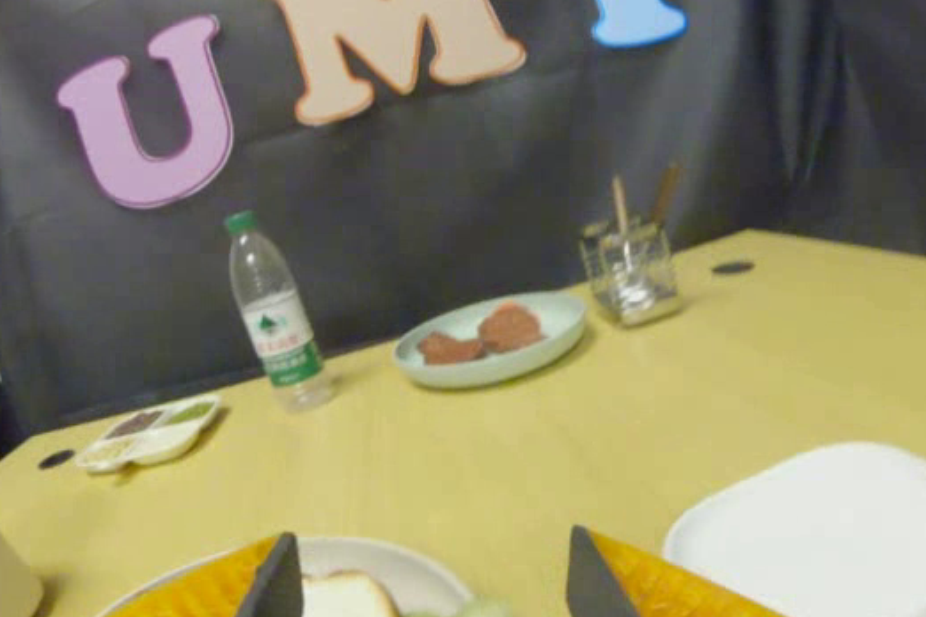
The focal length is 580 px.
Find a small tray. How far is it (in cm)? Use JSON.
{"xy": [155, 435], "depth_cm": 59.9}
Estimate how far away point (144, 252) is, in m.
0.876
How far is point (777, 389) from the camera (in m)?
0.377
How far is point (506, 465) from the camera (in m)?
0.396
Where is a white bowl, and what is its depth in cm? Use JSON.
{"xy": [557, 307], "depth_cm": 64.3}
